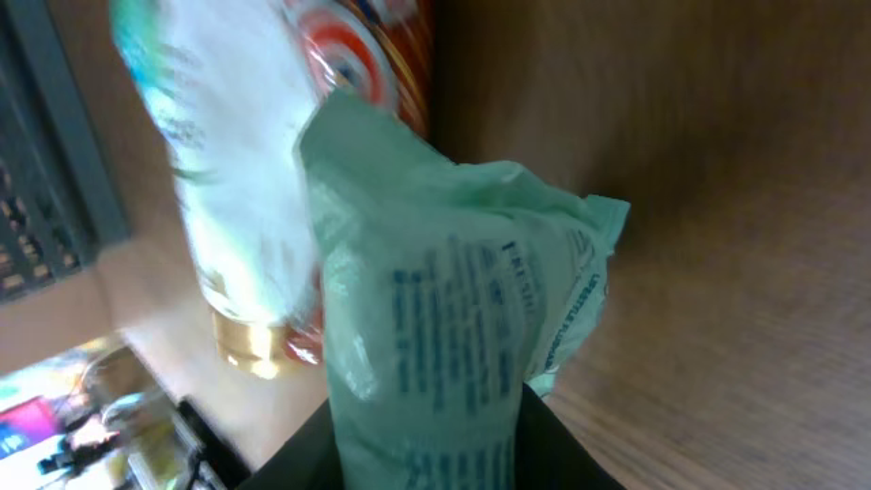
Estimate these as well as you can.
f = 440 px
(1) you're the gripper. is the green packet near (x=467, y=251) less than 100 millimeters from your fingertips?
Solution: Yes
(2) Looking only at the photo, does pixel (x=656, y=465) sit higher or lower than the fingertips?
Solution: Lower
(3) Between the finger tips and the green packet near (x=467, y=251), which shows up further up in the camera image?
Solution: The green packet near (x=467, y=251)
